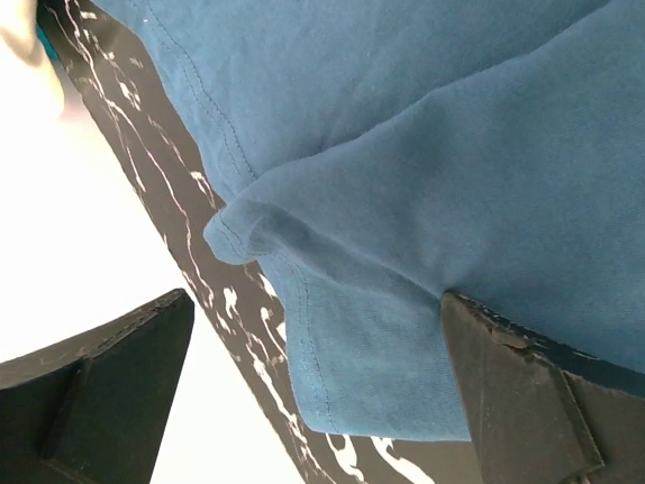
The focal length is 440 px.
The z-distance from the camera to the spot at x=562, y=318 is 115 mm.
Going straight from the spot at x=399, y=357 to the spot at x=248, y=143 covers 101 mm.
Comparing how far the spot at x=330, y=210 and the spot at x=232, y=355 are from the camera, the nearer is the spot at x=330, y=210.
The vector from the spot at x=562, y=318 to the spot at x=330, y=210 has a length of 75 mm.
